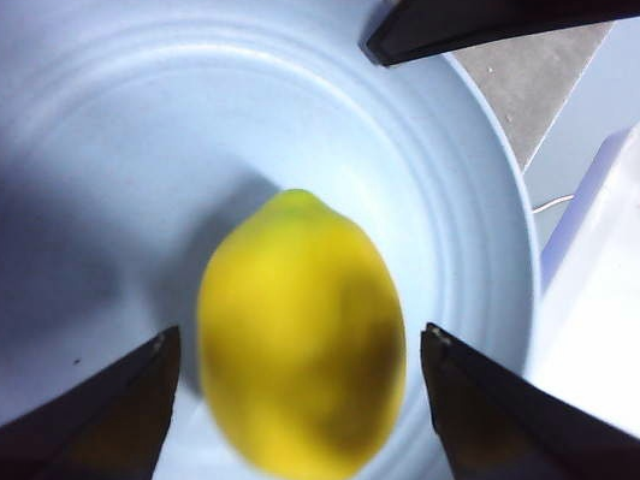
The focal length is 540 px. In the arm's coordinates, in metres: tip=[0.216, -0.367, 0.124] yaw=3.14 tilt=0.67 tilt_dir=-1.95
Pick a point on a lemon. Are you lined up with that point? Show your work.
Lemon: pixel (300, 333)
Where the gripper would land if it went straight down: (301, 343)
Gap right in the picture ≈ 0.000 m
Gap up in the picture ≈ 0.003 m
Picture right, in the arm's axes = (cos(yaw), sin(yaw)) = (cos(3.14), sin(3.14)) = (-1.000, 0.002)
Picture up, in the arm's axes = (-sin(yaw), cos(yaw)) = (-0.002, -1.000)
Move = gap right × picture right + gap up × picture up = 0.000 × (-1.000, 0.002) + 0.003 × (-0.002, -1.000) = (0.000, -0.003) m
Goal = tip + move = (0.216, -0.367) + (0.000, -0.003) = (0.216, -0.370) m
Distance to move = √(0.000² + (-0.003)²) = 0.003 m
Lined up (within 0.02 m)? 0.003 < 0.02, so yes
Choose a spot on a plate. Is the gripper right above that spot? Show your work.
Plate: pixel (54, 184)
Where the gripper would land if it went straight down: (301, 343)
Gap right in the picture ≈ -0.069 m
Gap up in the picture ≈ 0.058 m
Picture right, in the arm's axes = (cos(yaw), sin(yaw)) = (cos(3.14), sin(3.14)) = (-1.000, 0.002)
Picture up, in the arm's axes = (-sin(yaw), cos(yaw)) = (-0.002, -1.000)
Move = gap right × picture right + gap up × picture up = -0.069 × (-1.000, 0.002) + 0.058 × (-0.002, -1.000) = (0.069, -0.058) m
Goal = tip + move = (0.216, -0.367) + (0.069, -0.058) = (0.285, -0.425) m
Distance to move = √(0.069² + (-0.058)²) = 0.090 m
Lined up (within 0.02 m)? 0.090 ≥ 0.02, so no
